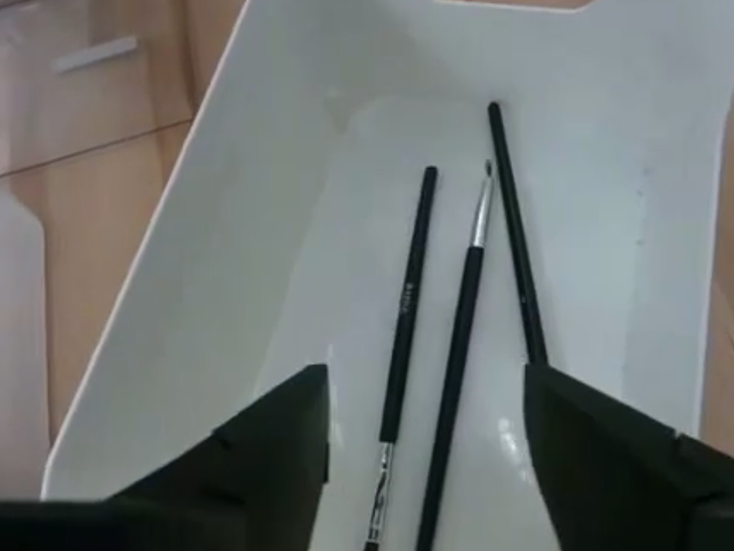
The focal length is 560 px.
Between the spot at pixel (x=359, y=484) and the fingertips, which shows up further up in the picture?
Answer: The fingertips.
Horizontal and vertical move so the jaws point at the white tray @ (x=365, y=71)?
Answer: 1.6 centimeters left, 6.1 centimeters up.
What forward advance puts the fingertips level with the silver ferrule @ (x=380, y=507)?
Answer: 5.1 centimeters.
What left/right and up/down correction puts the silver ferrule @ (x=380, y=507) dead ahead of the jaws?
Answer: 1.0 centimeters left, 7.5 centimeters down.
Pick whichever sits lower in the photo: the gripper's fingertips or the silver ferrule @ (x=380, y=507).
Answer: The silver ferrule @ (x=380, y=507).
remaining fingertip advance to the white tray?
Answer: 14.0 centimeters.
